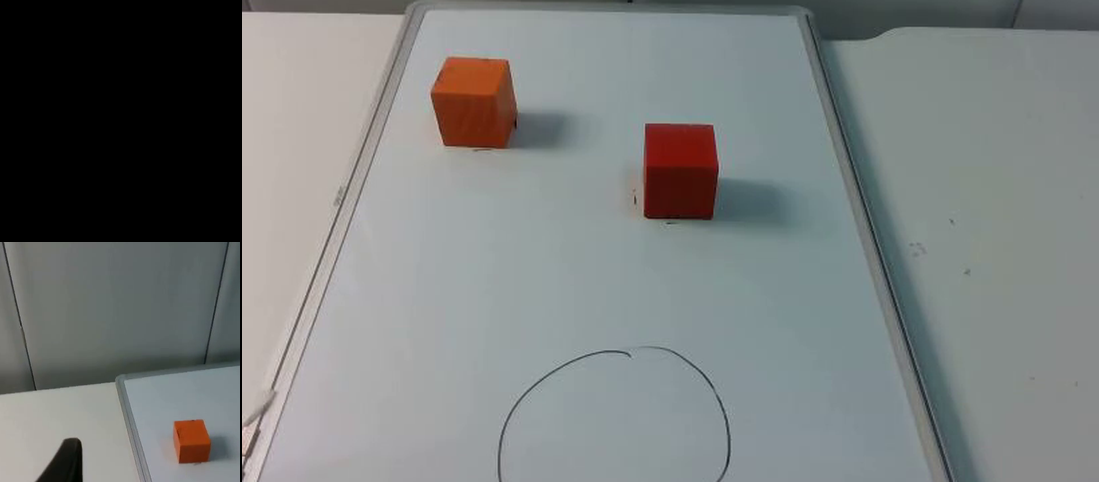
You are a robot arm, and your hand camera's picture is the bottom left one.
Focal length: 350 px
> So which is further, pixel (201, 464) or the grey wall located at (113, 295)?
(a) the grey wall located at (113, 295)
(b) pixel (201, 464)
a
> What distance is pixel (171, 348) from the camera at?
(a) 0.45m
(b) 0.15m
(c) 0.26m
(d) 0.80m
d
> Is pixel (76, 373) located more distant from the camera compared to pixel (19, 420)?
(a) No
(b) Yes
b
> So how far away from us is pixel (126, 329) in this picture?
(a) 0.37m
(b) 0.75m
b
